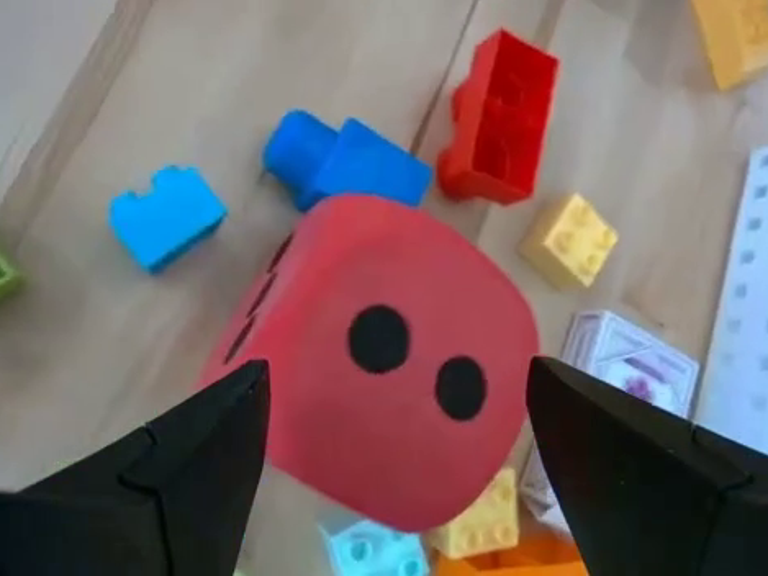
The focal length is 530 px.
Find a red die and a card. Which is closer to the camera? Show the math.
Red die: at (392, 380), depth: about 13.8 cm
Card: at (629, 367), depth: about 24.6 cm
Comparison: 13.8 < 24.6
Closer: red die
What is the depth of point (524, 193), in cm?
20.9
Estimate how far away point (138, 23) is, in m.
0.20
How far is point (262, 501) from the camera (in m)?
0.20
